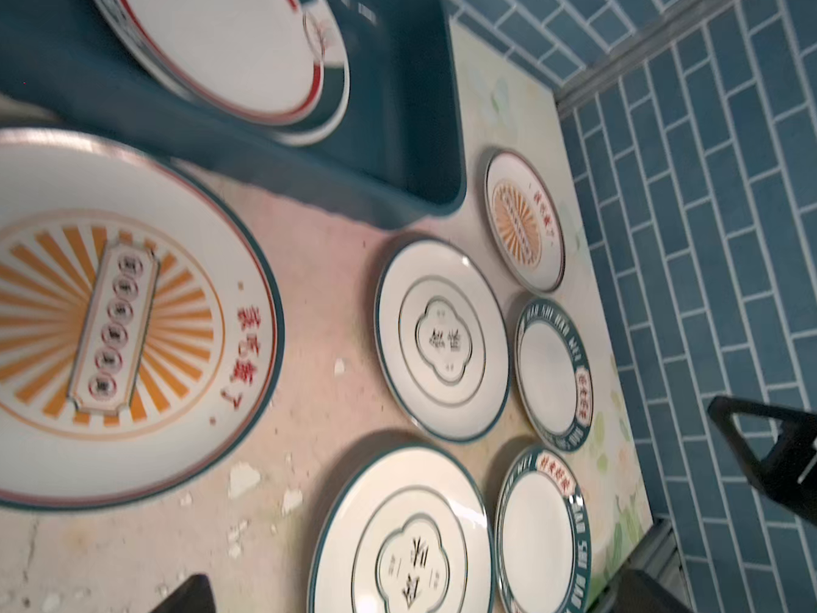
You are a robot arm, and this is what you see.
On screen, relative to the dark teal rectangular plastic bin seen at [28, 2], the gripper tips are lower.
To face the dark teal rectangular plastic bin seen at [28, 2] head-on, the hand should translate 200 millimetres left and 146 millimetres up.
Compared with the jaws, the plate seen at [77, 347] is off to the left.
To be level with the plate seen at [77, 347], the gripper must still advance 127 millimetres.
